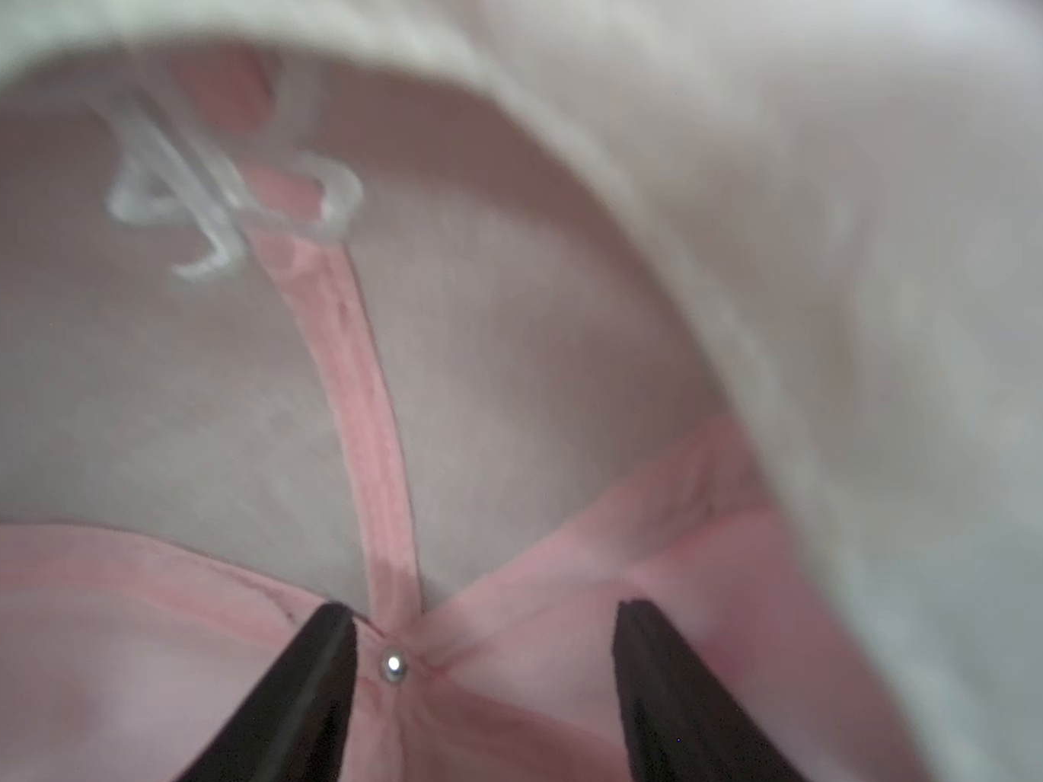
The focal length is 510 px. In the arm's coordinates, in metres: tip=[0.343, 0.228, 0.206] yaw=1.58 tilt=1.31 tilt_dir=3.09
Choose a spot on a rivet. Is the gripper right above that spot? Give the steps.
Rivet: at (393, 662)
Going straight down, the gripper lands at: (440, 677)
Offset right in the image ≈ -0.010 m
Offset up in the image ≈ 0.003 m
Image right, in the arm's axes = (cos(yaw), sin(yaw)) = (cos(1.58), sin(1.58)) = (-0.009, 1.000)
Image up, in the arm's axes = (-sin(yaw), cos(yaw)) = (-1.000, -0.009)
Move = offset right · image right + offset up · image up = -0.010 · (-0.009, 1.000) + 0.003 · (-1.000, -0.009) = (-0.003, -0.010) m
Goal = tip + move = (0.343, 0.228) + (-0.003, -0.010) = (0.340, 0.218) m
Distance to move = √((-0.003)² + (-0.010)²) = 0.010 m
Lined up (within 0.02 m)? 0.010 < 0.02, so yes
